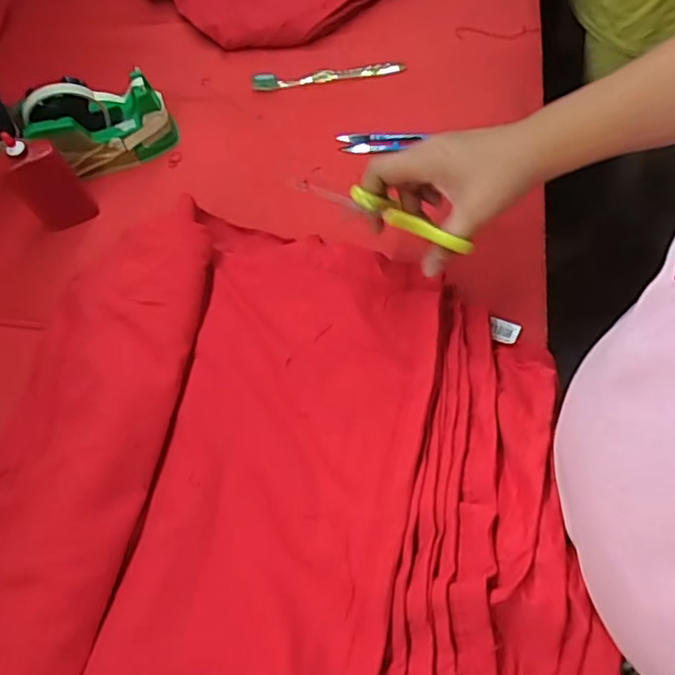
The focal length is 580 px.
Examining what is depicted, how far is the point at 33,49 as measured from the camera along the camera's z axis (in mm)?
790

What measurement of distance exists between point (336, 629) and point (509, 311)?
31.9 centimetres

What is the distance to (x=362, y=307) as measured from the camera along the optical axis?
51.1 centimetres

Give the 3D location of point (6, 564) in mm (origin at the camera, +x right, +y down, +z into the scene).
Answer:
(-248, 170, 437)

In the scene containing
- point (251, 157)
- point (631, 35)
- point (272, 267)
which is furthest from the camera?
point (631, 35)

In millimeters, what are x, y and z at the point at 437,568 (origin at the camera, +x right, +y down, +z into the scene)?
(70, 161, 407)

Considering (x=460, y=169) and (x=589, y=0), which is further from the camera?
(x=589, y=0)

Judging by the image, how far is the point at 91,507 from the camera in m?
0.428

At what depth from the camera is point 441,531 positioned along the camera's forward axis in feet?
1.364

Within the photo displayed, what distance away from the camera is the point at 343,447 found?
0.452m

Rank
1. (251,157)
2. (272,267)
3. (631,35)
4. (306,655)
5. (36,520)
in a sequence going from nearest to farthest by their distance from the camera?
(306,655), (36,520), (272,267), (251,157), (631,35)

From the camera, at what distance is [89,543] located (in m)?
0.422

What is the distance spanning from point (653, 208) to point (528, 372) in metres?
1.252

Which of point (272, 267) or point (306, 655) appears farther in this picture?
point (272, 267)

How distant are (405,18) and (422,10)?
29mm

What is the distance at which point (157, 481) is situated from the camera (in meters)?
0.452

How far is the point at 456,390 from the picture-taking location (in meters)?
0.474

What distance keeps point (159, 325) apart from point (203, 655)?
243 mm

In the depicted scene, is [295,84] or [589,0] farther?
[589,0]

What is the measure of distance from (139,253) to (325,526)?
0.272 metres

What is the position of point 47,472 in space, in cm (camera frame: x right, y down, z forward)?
(-22.6, 10.5, 45.5)

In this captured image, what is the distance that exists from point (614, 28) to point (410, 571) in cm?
86.3

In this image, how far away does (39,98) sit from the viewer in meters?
0.583
